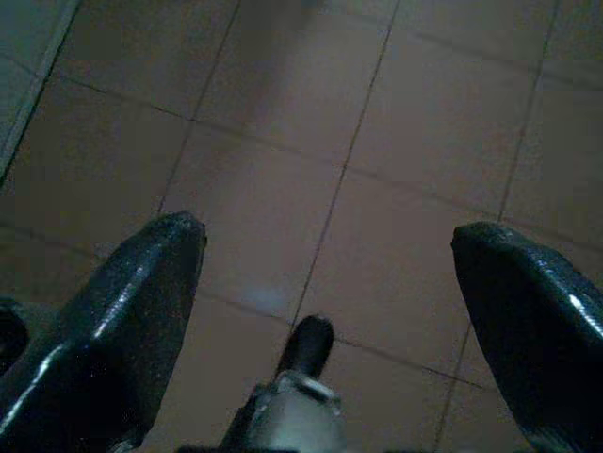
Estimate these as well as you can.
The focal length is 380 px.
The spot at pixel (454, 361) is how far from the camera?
66.7 centimeters
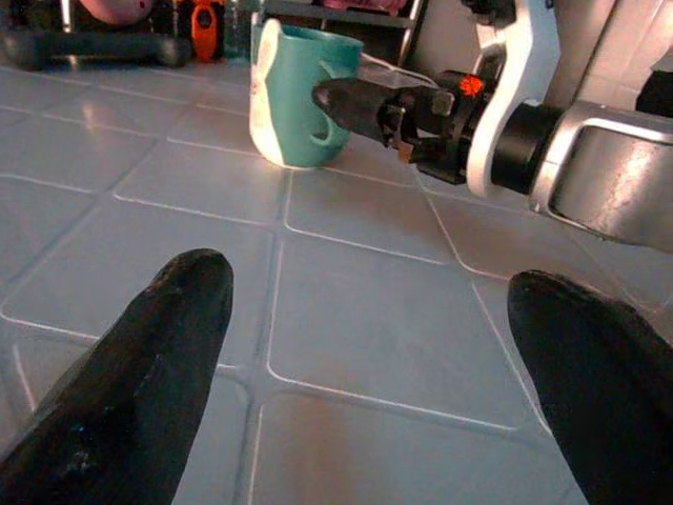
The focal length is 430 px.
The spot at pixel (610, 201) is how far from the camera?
18.8 centimeters
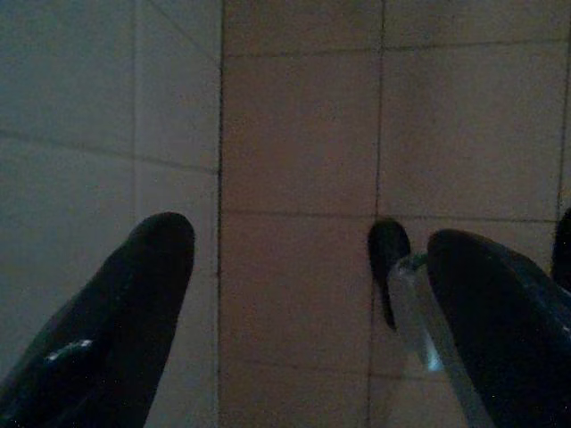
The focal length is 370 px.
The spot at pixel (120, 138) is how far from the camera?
40.0 centimeters
